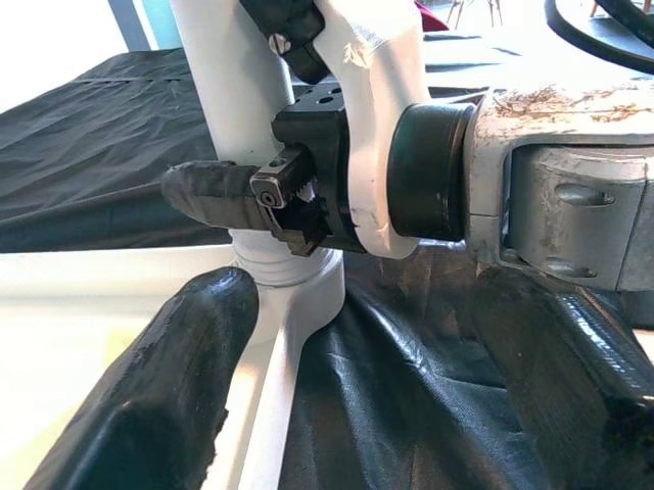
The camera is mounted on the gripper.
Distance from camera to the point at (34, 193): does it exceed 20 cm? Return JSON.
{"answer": true}

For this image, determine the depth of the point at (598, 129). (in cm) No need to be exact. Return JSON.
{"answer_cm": 9}

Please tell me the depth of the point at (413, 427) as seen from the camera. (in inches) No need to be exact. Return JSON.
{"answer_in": 6}

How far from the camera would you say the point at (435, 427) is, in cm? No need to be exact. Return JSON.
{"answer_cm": 15}

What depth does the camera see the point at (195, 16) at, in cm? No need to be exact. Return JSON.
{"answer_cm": 13}

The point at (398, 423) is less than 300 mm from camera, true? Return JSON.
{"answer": true}

